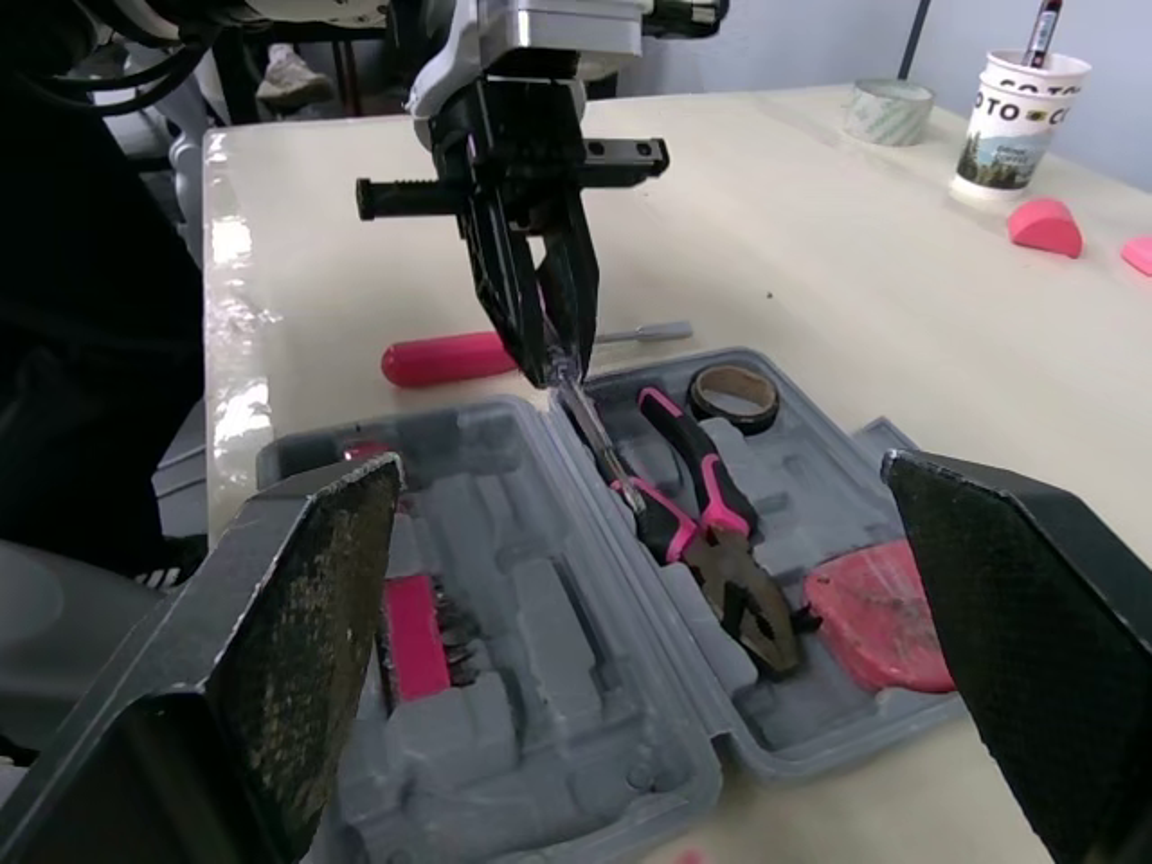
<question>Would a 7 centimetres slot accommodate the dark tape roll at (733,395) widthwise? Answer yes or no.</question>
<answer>Yes</answer>
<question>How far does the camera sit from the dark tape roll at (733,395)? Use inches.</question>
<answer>13.5 inches</answer>
